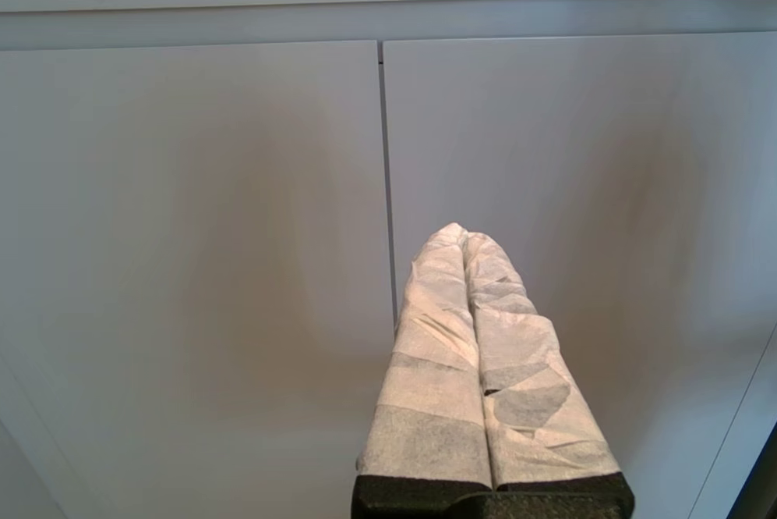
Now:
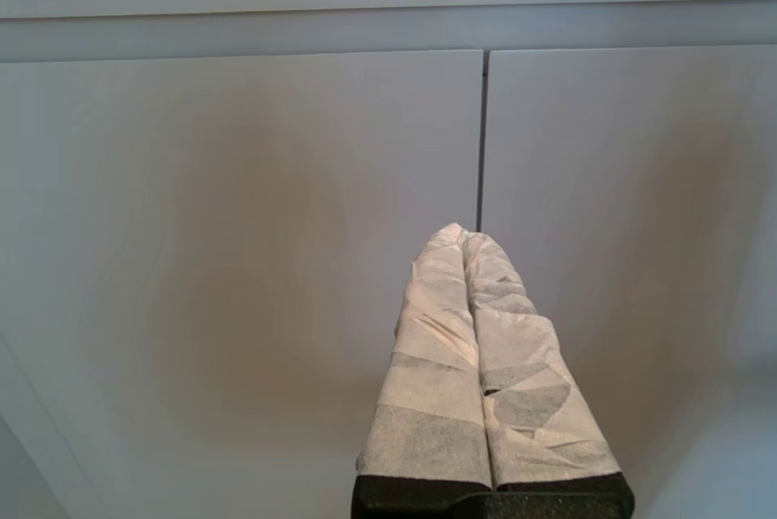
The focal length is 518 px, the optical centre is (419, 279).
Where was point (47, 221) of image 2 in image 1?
[12, 196]
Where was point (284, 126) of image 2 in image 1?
[217, 110]
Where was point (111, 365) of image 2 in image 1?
[76, 332]
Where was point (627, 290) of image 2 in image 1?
[539, 261]
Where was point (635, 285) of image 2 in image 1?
[546, 255]
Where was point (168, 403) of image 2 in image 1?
[130, 368]
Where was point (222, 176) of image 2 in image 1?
[166, 155]
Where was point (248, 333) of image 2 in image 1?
[198, 301]
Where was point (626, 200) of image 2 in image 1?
[528, 176]
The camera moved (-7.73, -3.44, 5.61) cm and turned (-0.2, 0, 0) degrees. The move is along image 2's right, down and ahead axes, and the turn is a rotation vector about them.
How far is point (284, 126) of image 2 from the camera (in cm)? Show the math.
Same point in image 1: (217, 110)
Lens distortion: small
With the camera's turn undone = (217, 110) rotated by (0.2, 0, 0) degrees = (217, 108)
Shift in x = 217 - 284 = -67 px
Pixels from centre = 217 - 419 = -202 px
Depth = (focal length · move right - pixels from centre · move ahead) / shift = (518 · (-7.73) - (-202) · 5.61) / (-67) = (-4004.14 - (-1133.22)) / (-67) = -2870.92 / (-67) = 42.8 cm
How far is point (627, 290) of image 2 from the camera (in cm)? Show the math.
Same point in image 1: (539, 261)
Lens distortion: small
With the camera's turn undone = (539, 261) rotated by (0.2, 0, 0) degrees = (539, 259)
Shift in x = 539 - 627 = -88 px
Pixels from centre = 539 - 419 = 120 px
Depth = (focal length · move right - pixels from centre · move ahead) / shift = (518 · (-7.73) - 120 · 5.61) / (-88) = (-4004.14 - 673.2) / (-88) = -4677.34 / (-88) = 53.2 cm
